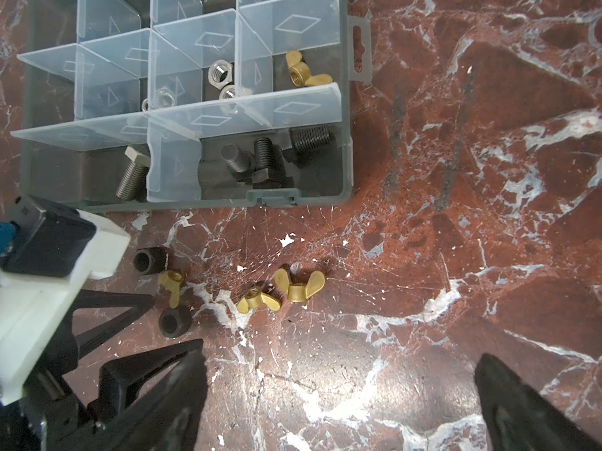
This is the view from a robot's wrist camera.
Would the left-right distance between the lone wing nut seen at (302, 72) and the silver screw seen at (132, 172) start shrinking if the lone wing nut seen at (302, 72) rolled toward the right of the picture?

no

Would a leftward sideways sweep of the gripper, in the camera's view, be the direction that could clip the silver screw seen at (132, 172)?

yes

